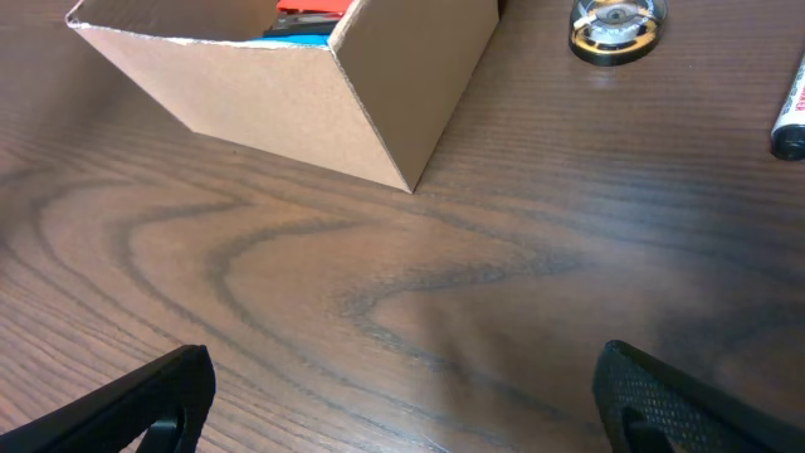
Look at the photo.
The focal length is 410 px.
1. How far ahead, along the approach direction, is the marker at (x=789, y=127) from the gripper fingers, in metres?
0.096 m
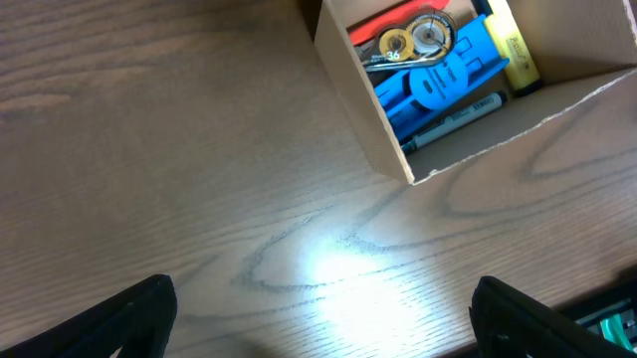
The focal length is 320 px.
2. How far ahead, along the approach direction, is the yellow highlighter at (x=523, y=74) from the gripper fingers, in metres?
0.240 m
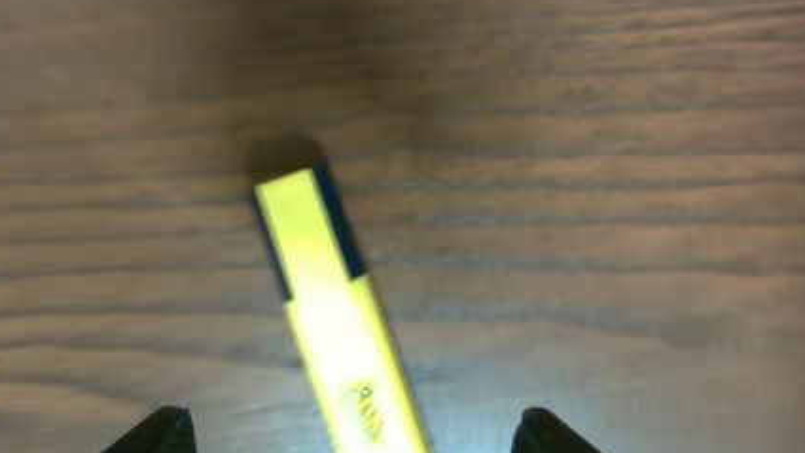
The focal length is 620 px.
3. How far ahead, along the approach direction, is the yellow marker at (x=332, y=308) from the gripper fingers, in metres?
0.070 m
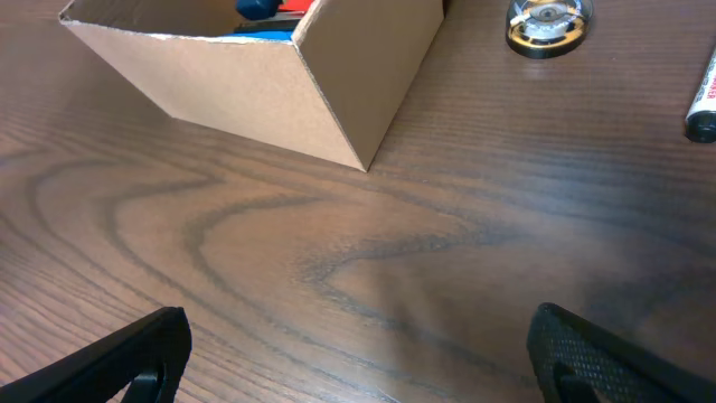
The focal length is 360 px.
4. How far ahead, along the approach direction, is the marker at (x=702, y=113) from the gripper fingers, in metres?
0.096 m
